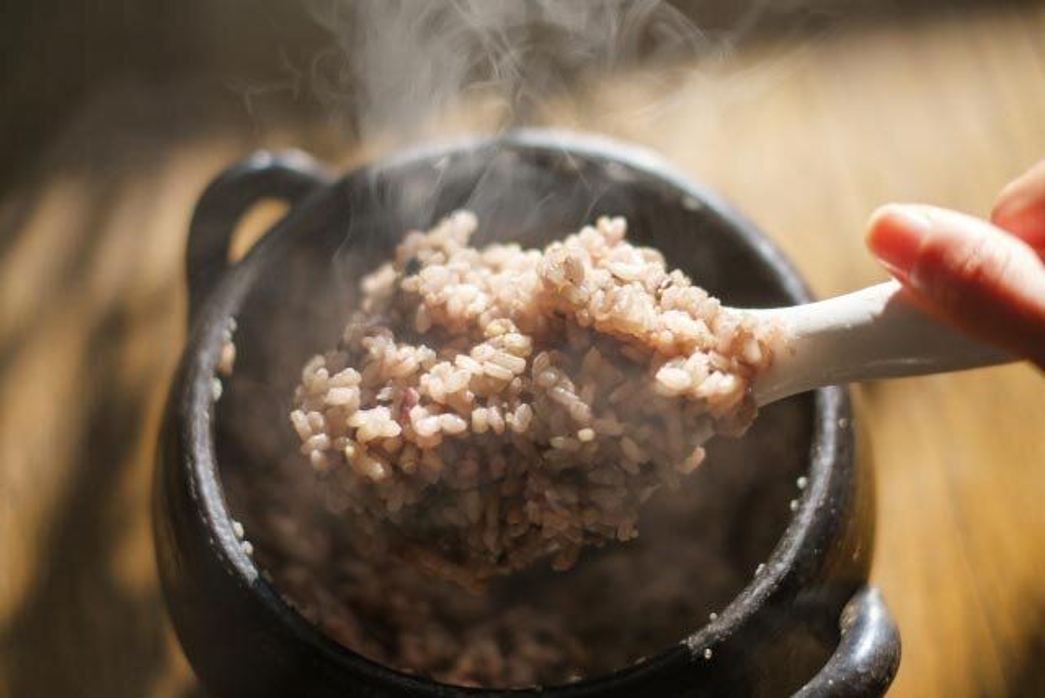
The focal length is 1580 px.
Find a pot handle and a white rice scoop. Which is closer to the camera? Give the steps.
Pot handle: at (235, 205), depth ≈ 40.3 cm
White rice scoop: at (862, 344), depth ≈ 34.0 cm
Comparison: 34.0 < 40.3
Closer to the camera: white rice scoop
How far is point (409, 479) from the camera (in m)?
0.345
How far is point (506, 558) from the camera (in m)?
0.355
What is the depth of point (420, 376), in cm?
34.8
